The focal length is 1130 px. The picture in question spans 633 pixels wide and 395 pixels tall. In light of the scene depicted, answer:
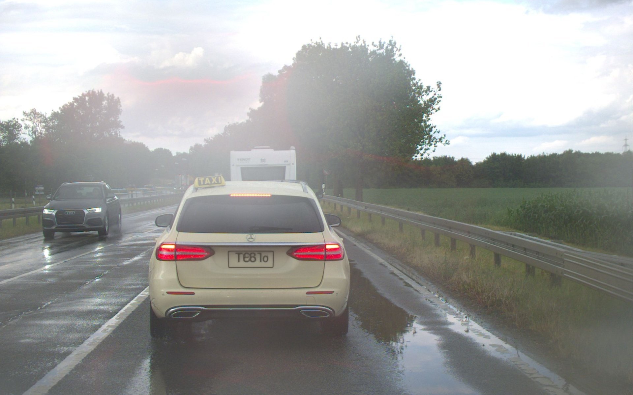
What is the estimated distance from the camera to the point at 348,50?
245 ft

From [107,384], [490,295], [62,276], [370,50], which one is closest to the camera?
[107,384]

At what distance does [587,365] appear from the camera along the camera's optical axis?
878cm

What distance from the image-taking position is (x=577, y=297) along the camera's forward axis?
12.3 meters

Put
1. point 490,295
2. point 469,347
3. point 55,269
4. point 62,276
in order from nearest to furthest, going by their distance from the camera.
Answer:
point 469,347
point 490,295
point 62,276
point 55,269

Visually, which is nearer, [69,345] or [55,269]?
[69,345]

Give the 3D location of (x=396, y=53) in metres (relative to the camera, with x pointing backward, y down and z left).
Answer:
(-75.15, -9.27, -5.45)

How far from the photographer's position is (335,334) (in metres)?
10.2

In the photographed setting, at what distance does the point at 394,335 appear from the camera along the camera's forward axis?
30.8ft

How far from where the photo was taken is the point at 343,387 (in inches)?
327

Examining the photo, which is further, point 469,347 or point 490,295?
point 490,295

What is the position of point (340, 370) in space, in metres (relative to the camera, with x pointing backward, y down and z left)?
(-9.07, 1.42, -0.21)

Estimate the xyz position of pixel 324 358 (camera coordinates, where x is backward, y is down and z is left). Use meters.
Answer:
(-9.46, 1.38, -0.08)

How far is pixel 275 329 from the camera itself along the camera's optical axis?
940cm

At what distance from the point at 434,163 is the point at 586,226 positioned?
3181 centimetres

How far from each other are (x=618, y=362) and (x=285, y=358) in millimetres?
2699

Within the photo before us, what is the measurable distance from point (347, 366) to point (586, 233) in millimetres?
32159

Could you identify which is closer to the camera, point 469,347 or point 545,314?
point 469,347

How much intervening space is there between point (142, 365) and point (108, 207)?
78.8 feet

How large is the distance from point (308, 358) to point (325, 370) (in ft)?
1.88

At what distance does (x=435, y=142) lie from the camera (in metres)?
71.8

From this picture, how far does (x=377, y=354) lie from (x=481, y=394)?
1.68 m

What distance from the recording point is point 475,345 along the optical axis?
1023 centimetres
